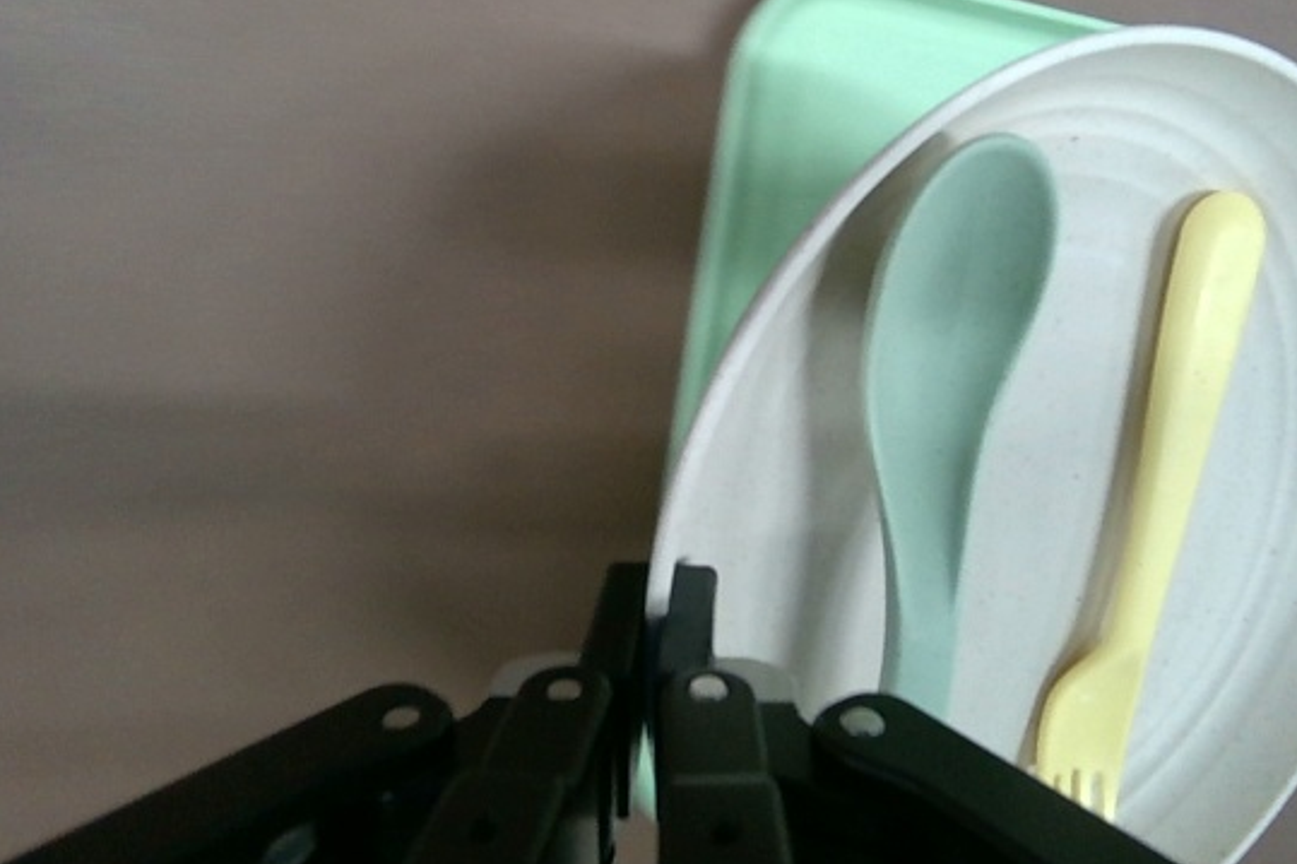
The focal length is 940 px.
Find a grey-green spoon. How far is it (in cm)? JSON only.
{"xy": [963, 268], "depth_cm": 14.2}
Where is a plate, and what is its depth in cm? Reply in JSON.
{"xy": [1151, 114], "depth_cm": 16.1}
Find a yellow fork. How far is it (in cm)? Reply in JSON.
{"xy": [1091, 701], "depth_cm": 18.5}
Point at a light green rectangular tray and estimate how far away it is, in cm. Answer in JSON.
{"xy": [850, 51], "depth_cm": 26.0}
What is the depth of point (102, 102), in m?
0.217
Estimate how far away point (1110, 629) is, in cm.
18.6
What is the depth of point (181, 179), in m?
0.225
